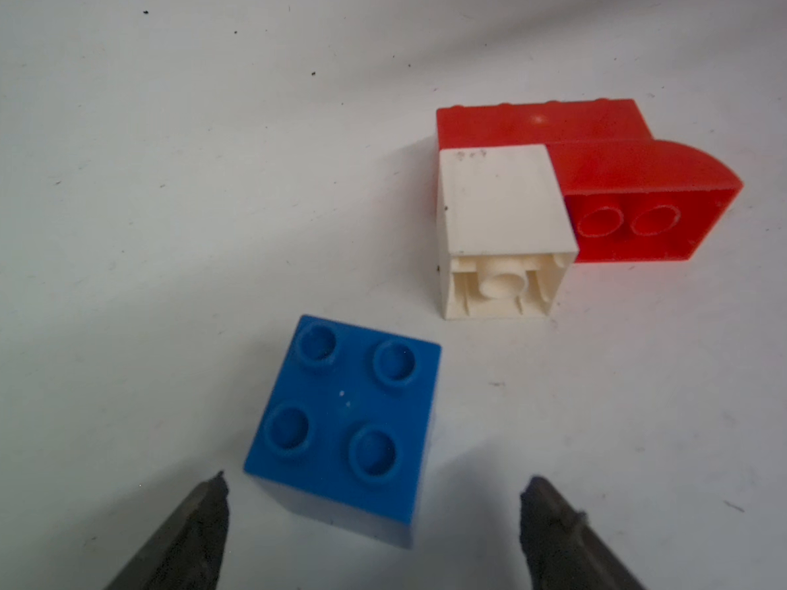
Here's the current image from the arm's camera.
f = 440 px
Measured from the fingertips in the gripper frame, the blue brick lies 0.007 metres left, 0.016 metres up and 0.001 metres forward.
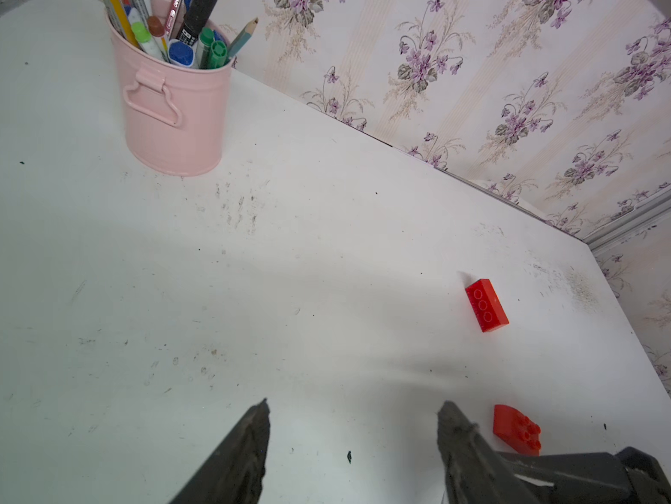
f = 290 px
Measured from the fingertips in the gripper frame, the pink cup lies 0.153 metres left, 0.087 metres up and 0.212 metres forward.
